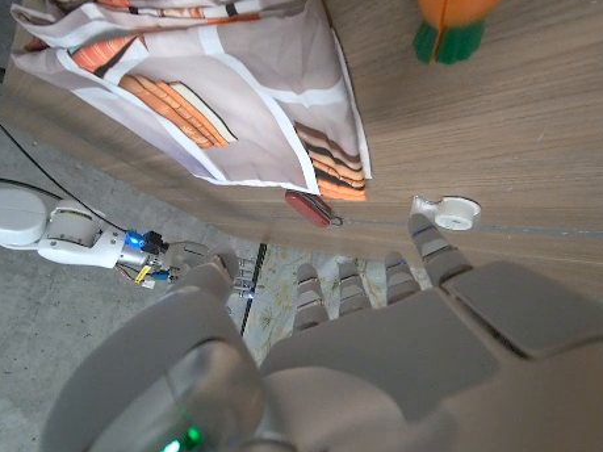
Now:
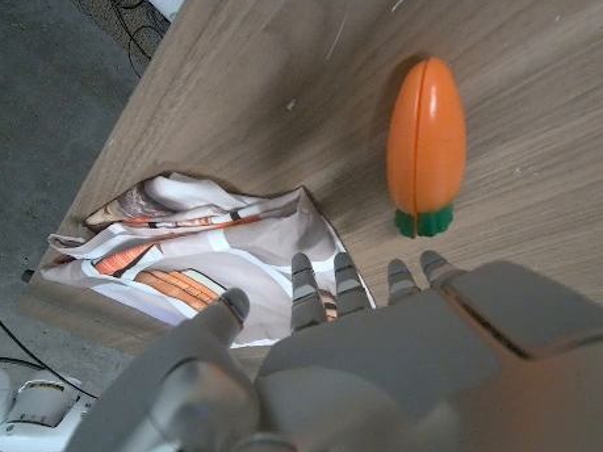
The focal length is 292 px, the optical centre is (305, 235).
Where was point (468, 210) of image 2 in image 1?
[498, 47]
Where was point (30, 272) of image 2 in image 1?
[2, 70]
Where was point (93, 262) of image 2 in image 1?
[70, 51]
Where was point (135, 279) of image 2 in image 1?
[120, 84]
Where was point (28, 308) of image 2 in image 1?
[10, 113]
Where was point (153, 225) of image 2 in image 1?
[134, 11]
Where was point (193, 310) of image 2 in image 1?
[185, 136]
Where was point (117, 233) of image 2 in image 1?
[93, 17]
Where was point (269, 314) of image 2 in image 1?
[263, 154]
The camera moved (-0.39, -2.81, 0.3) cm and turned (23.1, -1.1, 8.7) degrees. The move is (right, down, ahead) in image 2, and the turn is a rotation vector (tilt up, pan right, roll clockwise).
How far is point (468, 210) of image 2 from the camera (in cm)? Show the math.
Match in image 1: (498, 47)
Lens distortion: small, but non-square pixels can throw off triangulation
Depth by eye ≈ 20.4 cm
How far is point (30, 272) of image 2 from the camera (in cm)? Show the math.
Match in image 1: (2, 70)
Lens distortion: small, but non-square pixels can throw off triangulation
Depth by eye ≈ 56.7 cm
